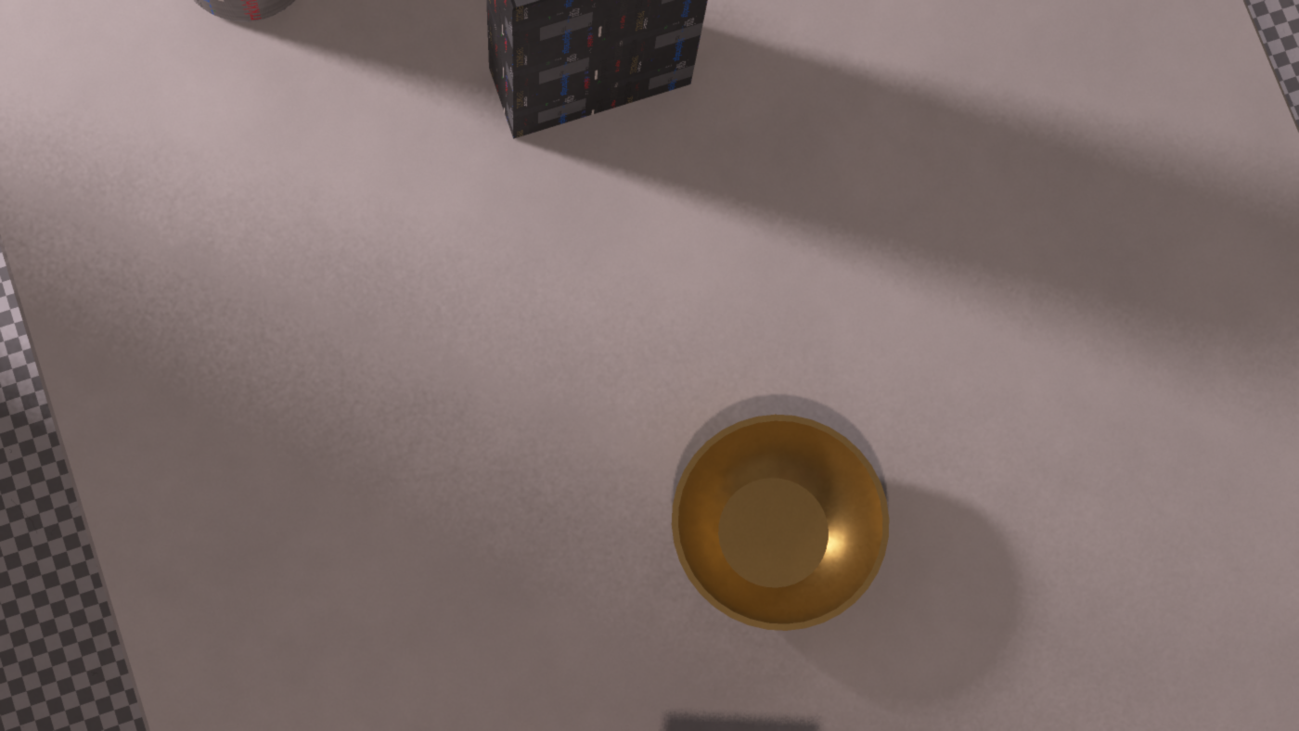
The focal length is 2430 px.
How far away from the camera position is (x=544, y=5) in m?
1.012

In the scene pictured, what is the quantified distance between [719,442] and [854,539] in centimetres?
7.8

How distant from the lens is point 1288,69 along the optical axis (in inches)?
73.17

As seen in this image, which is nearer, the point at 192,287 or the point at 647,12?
the point at 647,12

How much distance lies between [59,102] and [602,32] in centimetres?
27.9

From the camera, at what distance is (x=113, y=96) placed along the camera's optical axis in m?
1.165

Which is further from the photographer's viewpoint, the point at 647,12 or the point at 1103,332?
the point at 1103,332

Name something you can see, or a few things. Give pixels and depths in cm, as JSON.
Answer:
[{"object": "bowl", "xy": [780, 522], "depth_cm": 113.1}]

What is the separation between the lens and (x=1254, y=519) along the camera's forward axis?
1147mm

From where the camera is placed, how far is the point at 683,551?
1.094m

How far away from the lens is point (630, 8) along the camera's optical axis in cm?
105.1

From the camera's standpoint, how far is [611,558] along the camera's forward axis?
3.698ft

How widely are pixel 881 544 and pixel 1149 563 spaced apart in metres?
0.136

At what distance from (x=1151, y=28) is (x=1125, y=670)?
0.317 m

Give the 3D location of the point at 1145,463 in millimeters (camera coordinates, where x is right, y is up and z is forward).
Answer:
(235, -46, 1151)

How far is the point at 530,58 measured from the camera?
106.9cm

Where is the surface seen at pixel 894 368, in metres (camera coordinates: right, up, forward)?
(0.117, -0.002, 1.155)
